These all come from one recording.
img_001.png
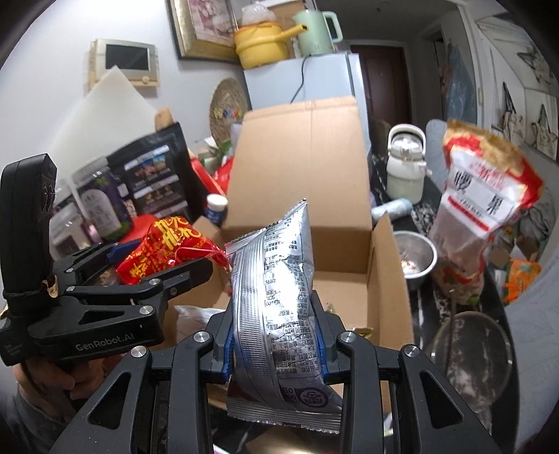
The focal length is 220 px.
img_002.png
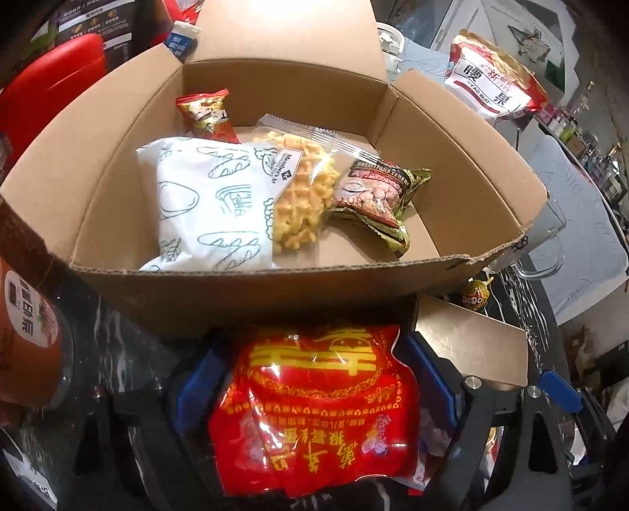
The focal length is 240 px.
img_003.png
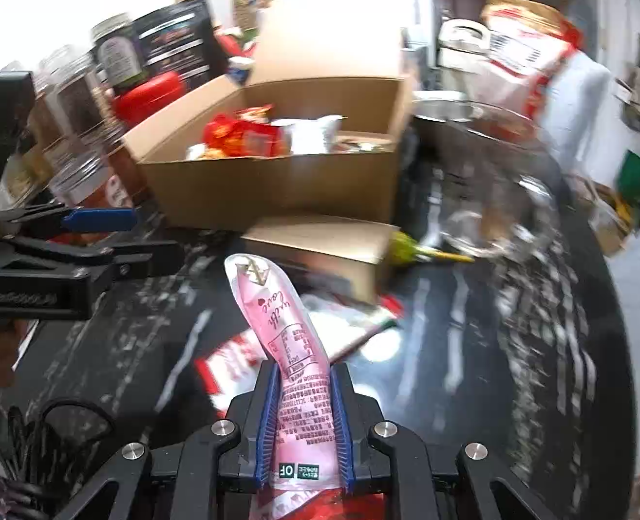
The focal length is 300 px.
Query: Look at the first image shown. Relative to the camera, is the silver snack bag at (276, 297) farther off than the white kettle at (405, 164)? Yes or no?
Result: no
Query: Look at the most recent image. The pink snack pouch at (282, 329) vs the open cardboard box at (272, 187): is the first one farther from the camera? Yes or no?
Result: no
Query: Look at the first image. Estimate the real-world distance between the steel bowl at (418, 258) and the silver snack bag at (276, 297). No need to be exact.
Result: Somewhere around 30cm.
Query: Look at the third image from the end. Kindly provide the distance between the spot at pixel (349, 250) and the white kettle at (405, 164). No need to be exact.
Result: I get 27cm.
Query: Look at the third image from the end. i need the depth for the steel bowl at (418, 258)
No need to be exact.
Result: It's roughly 29cm from the lens.
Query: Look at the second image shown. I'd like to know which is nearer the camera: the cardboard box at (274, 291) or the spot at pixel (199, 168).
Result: The cardboard box at (274, 291), I think.
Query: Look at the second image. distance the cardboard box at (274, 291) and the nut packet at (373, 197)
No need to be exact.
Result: approx 13cm
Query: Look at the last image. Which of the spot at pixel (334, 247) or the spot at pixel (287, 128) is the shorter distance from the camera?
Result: The spot at pixel (334, 247) is the nearer one.
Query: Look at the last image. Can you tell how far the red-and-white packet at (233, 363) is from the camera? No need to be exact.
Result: I'd estimate 18cm.
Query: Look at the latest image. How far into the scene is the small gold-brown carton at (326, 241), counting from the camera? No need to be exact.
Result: 20cm or so.
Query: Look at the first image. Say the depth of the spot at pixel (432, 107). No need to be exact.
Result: About 192cm from the camera.
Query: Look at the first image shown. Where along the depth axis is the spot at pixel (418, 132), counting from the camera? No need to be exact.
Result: Depth: 38cm.
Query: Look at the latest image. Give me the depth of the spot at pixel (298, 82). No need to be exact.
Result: About 38cm from the camera.
